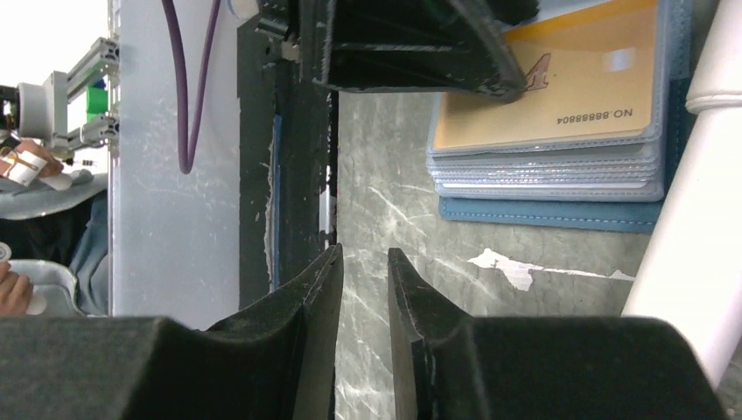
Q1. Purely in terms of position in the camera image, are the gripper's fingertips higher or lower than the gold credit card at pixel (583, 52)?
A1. lower

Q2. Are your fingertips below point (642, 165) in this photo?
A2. yes

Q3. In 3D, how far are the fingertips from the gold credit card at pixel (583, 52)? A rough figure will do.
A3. 12 centimetres

